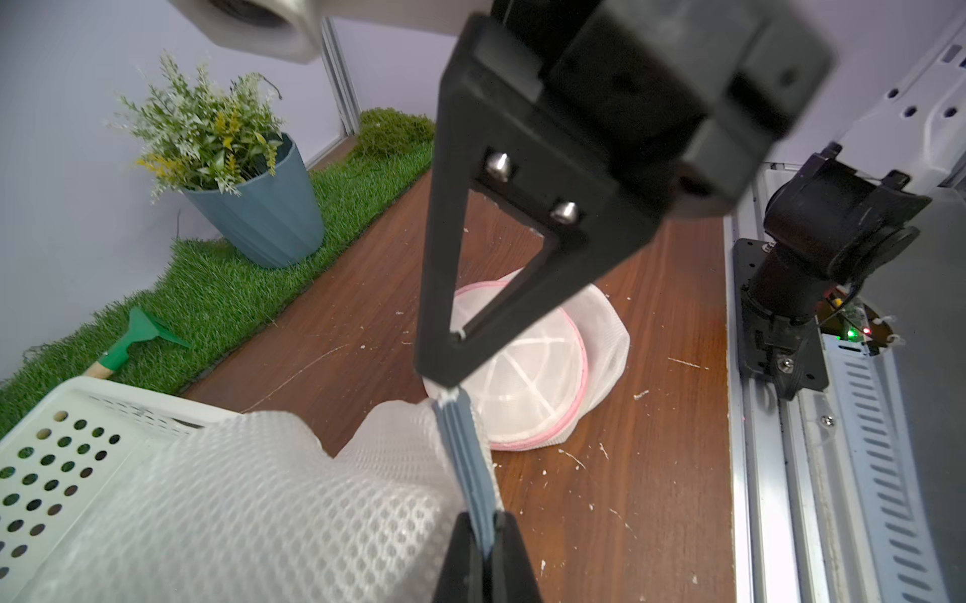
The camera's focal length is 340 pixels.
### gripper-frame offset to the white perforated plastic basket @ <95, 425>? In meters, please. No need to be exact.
Move the gripper 0.34m left, 0.12m down and 0.17m forward.

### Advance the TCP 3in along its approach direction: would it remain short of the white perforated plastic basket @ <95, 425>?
yes

